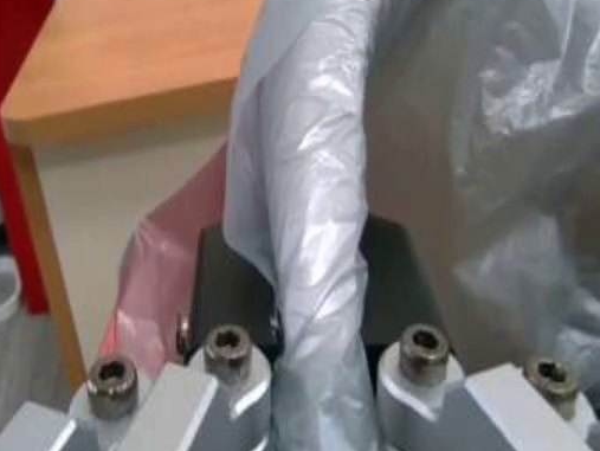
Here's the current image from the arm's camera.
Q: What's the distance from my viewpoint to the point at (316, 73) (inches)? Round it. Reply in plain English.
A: From the lens, the point at (316, 73) is about 4 inches away.
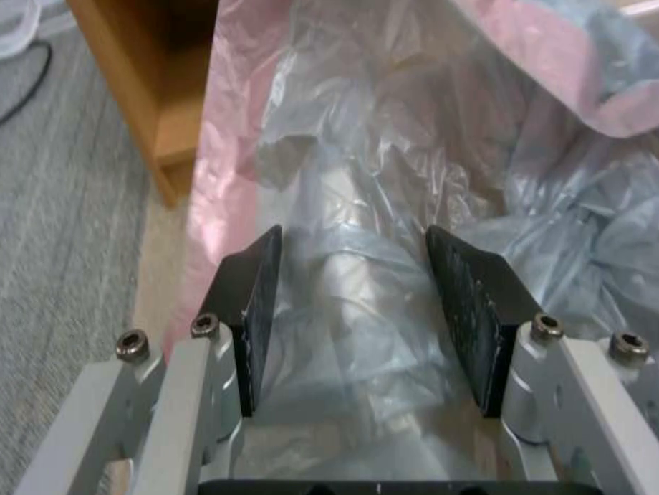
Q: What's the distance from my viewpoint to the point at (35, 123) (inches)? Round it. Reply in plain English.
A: From the lens, the point at (35, 123) is about 24 inches away.
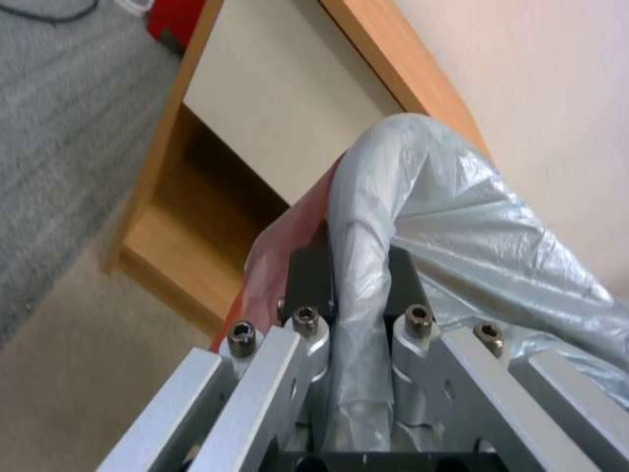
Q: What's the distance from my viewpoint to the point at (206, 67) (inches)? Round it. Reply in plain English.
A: From the lens, the point at (206, 67) is about 12 inches away.
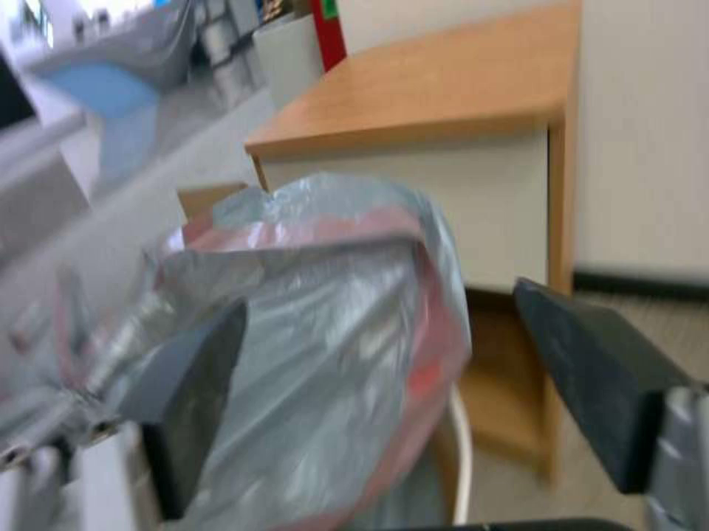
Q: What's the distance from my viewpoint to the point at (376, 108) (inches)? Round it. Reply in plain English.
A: From the lens, the point at (376, 108) is about 18 inches away.
